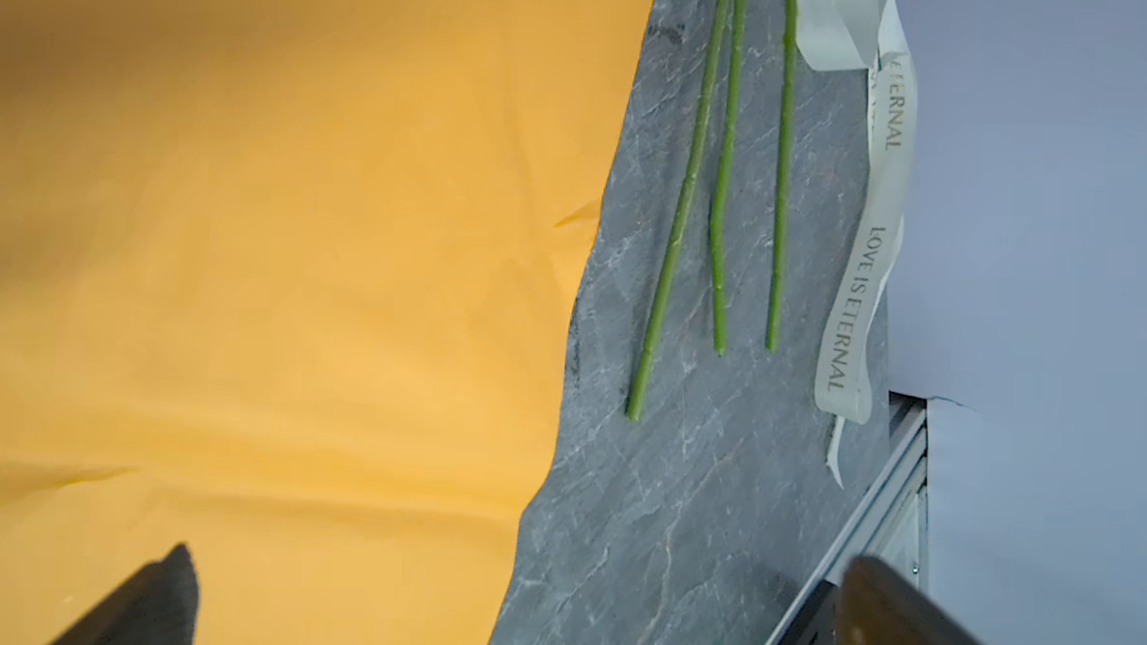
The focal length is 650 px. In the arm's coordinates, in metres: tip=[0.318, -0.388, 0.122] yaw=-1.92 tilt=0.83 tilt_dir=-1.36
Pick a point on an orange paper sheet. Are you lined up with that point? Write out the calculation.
Orange paper sheet: pixel (103, 4)
Spot straight below the gripper: (222, 420)
Gap right in the image: about -0.024 m
Gap up in the image: about 0.095 m
Image right, in the arm's axes = (cos(yaw), sin(yaw)) = (cos(-1.92), sin(-1.92)) = (-0.342, -0.940)
Image up, in the arm's axes = (-sin(yaw), cos(yaw)) = (0.940, -0.342)
Move = gap right * image right + gap up * image up = -0.024 * (-0.342, -0.940) + 0.095 * (0.940, -0.342) = (0.098, -0.010) m
New position = tip + move = (0.318, -0.388) + (0.098, -0.010) = (0.416, -0.398) m
Length of the move = sqrt(0.098^2 + (-0.010)^2) = 0.099 m
Lined up (within 0.02 m)? 0.099 >= 0.02, so no
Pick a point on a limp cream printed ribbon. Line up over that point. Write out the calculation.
Limp cream printed ribbon: pixel (850, 36)
Spot straight below the gripper: (222, 420)
Gap right in the image: about 0.346 m
Gap up in the image: about 0.136 m
Image right, in the arm's axes = (cos(yaw), sin(yaw)) = (cos(-1.92), sin(-1.92)) = (-0.342, -0.940)
Image up, in the arm's axes = (-sin(yaw), cos(yaw)) = (0.940, -0.342)
Move = gap right * image right + gap up * image up = 0.346 * (-0.342, -0.940) + 0.136 * (0.940, -0.342) = (0.010, -0.372) m
New position = tip + move = (0.318, -0.388) + (0.010, -0.372) = (0.328, -0.760) m
Length of the move = sqrt(0.010^2 + (-0.372)^2) = 0.372 m
Lined up already (within 0.02 m)? 0.372 >= 0.02, so no
